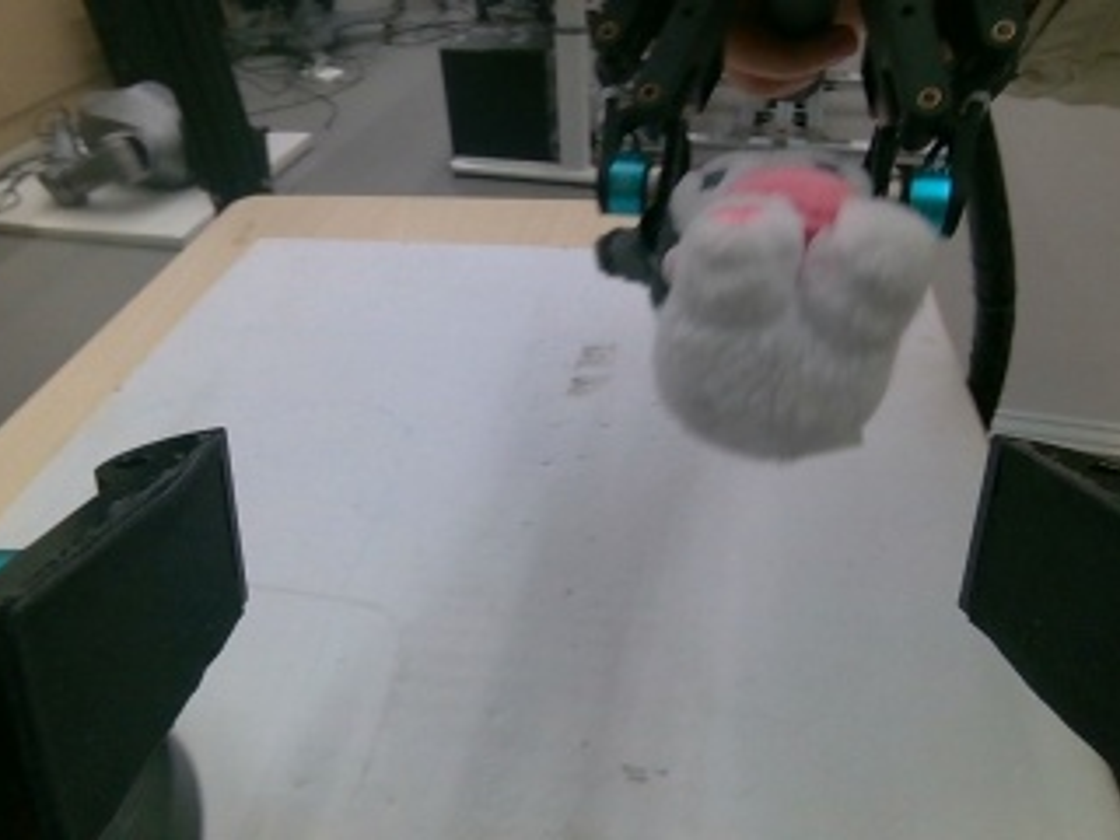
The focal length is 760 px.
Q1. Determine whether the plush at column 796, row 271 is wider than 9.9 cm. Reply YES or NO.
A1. NO

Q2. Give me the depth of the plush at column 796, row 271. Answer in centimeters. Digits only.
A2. 14.1

